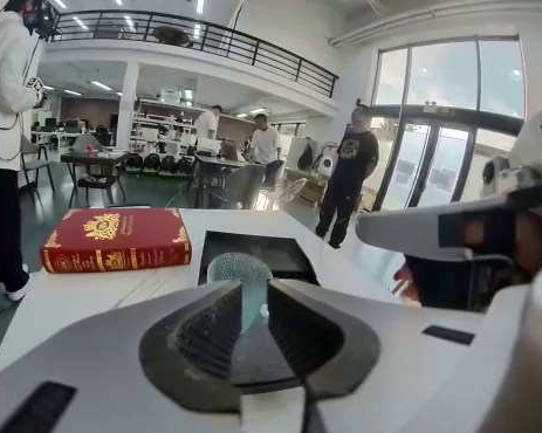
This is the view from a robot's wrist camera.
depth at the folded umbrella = not in frame
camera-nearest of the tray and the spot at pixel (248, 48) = the tray
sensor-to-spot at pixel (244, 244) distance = 40 cm
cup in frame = yes
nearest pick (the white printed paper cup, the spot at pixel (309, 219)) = can't see any white printed paper cup
